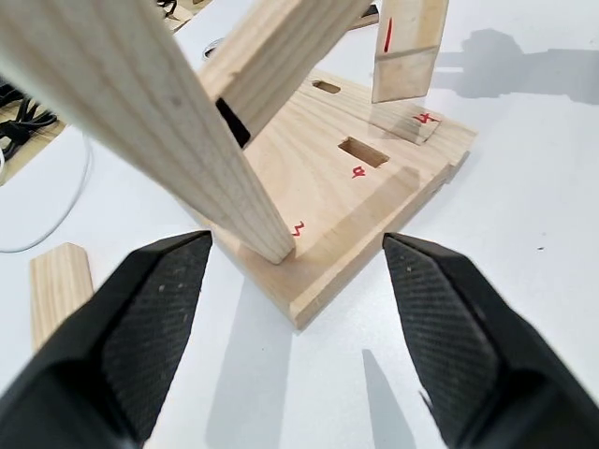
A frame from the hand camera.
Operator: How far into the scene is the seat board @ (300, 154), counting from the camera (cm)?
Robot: approximately 20.7 cm
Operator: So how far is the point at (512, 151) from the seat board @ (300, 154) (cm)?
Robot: approximately 15.0 cm
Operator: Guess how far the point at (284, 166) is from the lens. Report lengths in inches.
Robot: approximately 7.9 in
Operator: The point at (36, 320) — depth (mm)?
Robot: approximately 193 mm
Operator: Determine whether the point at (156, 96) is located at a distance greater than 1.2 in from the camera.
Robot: yes
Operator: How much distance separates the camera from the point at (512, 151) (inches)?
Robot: approximately 7.9 in
